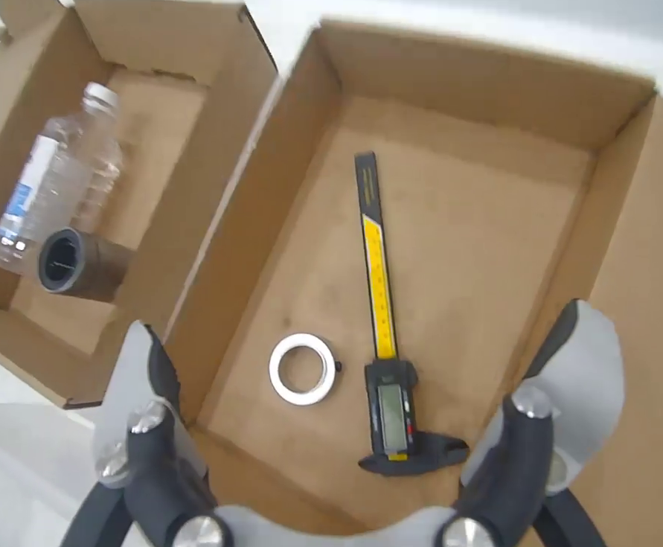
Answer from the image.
(1) Can you tell how far the yellow scale seen at (380, 299) is from the camera in cm?
Solution: 25.1 cm.
(2) From this vantage point, how far off is the spot at pixel (304, 225) in cm?
Solution: 29.2 cm.
(3) What depth does the camera see the spot at pixel (407, 125) at in cm?
Solution: 28.6 cm.
(4) What is the distance between the camera and the spot at pixel (474, 170) in cm?
Solution: 26.3 cm.
(5) Does the spot at pixel (563, 172) appear deeper in the image than the spot at pixel (55, 213)? Yes or no?
Solution: No.
